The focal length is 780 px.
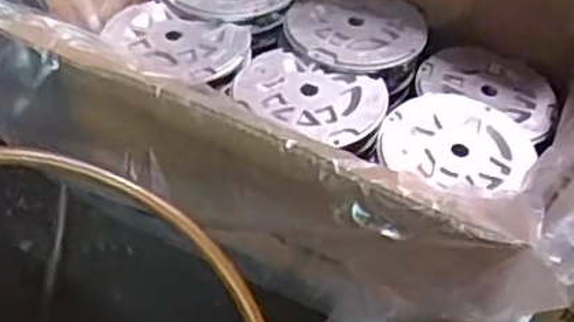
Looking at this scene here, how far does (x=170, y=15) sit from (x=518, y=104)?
342mm

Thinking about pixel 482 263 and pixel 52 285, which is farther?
pixel 52 285

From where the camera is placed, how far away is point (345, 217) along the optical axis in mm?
495

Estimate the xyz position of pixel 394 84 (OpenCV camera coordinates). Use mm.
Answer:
(105, -75, 746)

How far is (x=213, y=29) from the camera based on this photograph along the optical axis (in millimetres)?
740

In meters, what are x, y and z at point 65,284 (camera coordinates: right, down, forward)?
(-0.211, 0.117, 0.782)

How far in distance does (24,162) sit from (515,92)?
44.9 cm

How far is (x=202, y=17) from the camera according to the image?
2.458 feet

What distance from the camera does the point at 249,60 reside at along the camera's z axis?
726 millimetres

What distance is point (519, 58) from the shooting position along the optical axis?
2.476 ft

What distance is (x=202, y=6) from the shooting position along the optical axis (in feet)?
2.482

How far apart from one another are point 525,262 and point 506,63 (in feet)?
1.130

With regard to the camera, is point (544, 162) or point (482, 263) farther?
point (544, 162)

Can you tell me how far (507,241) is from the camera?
1.500 feet

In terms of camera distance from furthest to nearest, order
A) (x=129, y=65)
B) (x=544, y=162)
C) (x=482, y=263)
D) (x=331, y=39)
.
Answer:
(x=331, y=39)
(x=129, y=65)
(x=544, y=162)
(x=482, y=263)

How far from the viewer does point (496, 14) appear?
73.1cm

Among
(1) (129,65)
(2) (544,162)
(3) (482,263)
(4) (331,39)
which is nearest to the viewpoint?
(3) (482,263)

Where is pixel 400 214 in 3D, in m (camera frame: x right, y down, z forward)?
(0.070, 0.033, 0.477)

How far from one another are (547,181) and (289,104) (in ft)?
0.809

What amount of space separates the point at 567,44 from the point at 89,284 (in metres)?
0.514

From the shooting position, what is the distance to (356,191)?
0.483 m

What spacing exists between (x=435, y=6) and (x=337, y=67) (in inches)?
7.49

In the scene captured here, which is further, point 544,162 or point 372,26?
point 372,26
